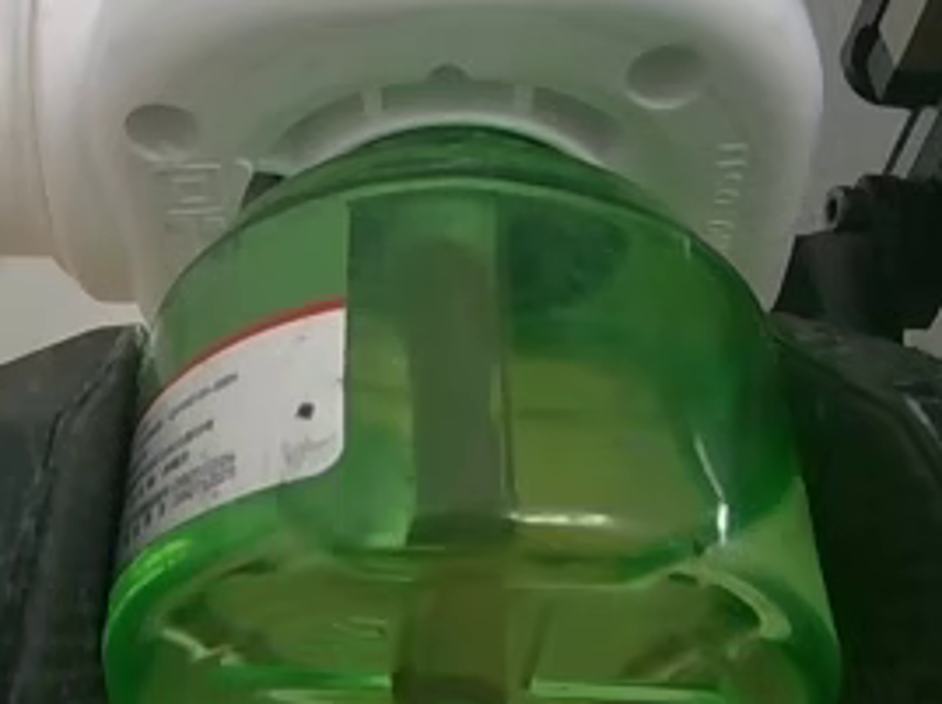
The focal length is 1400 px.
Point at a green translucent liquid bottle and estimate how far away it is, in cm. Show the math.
Position in the image: (467, 576)
Opposite edges: (122, 547), (789, 436)
Size in pixels = √((789 - 122)² + (547 - 436)²) = 676 px
Real size ≈ 3.7 cm
Depth = focal length × real size / size in pixels = 1400 × 3.7 / 676 = 7.7 cm
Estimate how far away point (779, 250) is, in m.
0.11
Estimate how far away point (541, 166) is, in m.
0.08
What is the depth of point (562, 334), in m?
0.08
